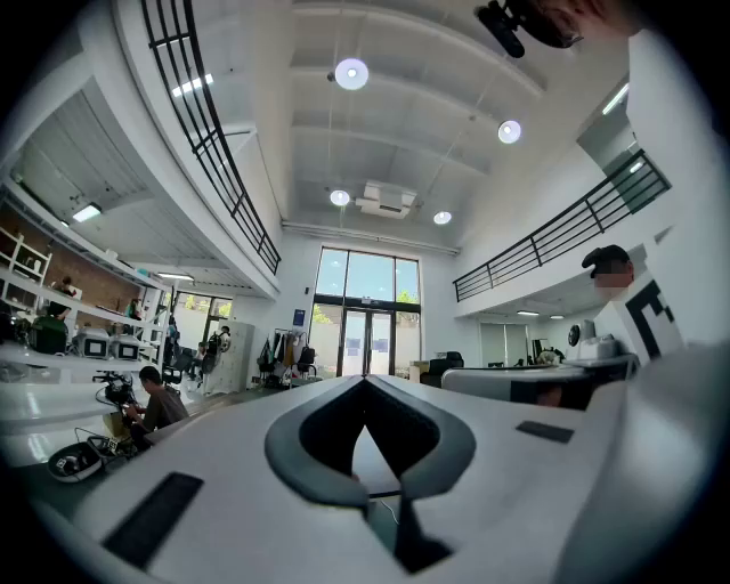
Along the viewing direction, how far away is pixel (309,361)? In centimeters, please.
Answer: Around 414.7 centimeters.
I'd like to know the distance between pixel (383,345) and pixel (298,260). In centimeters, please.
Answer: It's about 384.2 centimeters.
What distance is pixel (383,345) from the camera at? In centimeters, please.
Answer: Close to 528.9 centimeters.
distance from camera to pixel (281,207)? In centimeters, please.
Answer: Its depth is about 466.9 centimeters.
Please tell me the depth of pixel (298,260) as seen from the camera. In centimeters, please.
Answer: 531.5 centimeters, roughly.
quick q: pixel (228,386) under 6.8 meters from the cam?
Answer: Yes.
